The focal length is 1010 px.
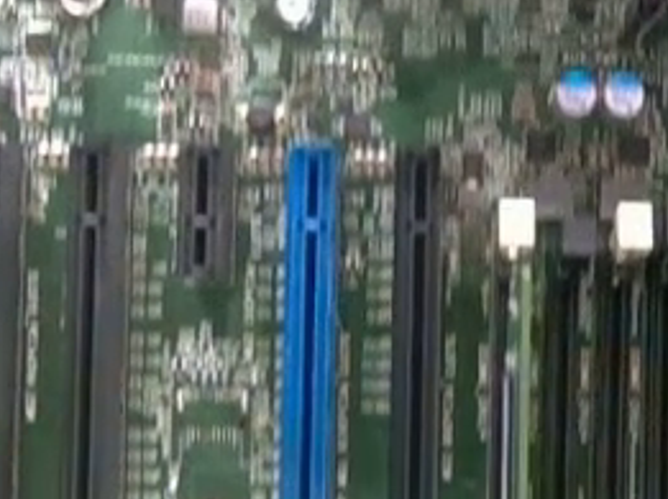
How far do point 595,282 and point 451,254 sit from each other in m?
0.029

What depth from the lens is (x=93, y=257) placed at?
203 mm

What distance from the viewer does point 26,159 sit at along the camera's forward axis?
0.213 metres

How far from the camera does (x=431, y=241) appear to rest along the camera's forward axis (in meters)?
0.196

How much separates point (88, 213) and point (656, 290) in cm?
11.1

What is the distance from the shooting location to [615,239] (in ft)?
0.606

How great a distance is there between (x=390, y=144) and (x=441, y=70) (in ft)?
0.060

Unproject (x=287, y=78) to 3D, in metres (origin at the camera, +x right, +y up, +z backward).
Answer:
(-0.009, 0.034, -0.208)

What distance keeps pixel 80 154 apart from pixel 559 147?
3.64 inches

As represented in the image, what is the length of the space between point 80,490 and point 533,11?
12.9cm

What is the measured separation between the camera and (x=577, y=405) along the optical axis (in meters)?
0.197

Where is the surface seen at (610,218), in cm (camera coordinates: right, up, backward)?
(5.4, 0.6, -19.2)

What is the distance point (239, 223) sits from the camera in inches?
8.18

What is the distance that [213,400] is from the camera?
0.207m

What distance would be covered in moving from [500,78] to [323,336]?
63mm

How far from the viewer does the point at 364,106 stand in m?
0.206

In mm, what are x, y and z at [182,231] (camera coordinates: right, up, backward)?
(-28, 3, -201)

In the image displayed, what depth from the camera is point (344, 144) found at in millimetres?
206
